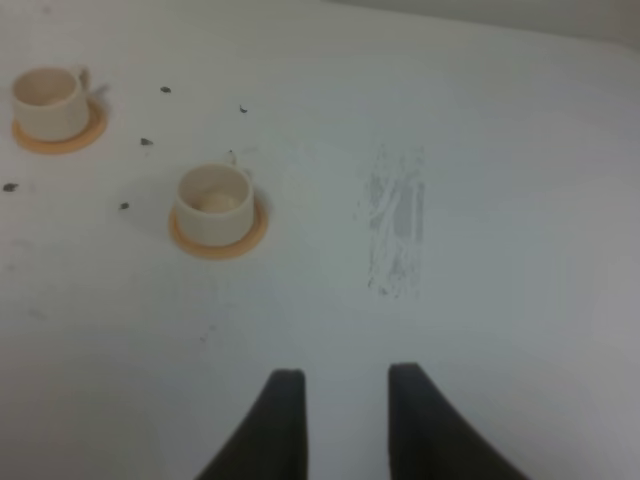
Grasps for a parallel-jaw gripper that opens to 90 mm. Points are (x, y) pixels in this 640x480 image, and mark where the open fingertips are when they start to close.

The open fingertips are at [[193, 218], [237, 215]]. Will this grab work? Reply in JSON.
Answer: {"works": false, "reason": "too_narrow"}

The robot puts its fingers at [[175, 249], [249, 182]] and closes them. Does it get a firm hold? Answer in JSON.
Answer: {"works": true}

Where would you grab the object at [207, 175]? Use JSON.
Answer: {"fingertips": [[163, 220], [266, 213]]}

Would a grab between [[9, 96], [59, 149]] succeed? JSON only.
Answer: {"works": true}

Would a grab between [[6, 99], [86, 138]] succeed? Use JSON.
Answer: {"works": true}

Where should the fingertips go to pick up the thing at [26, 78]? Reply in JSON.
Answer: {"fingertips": [[4, 123], [102, 104]]}

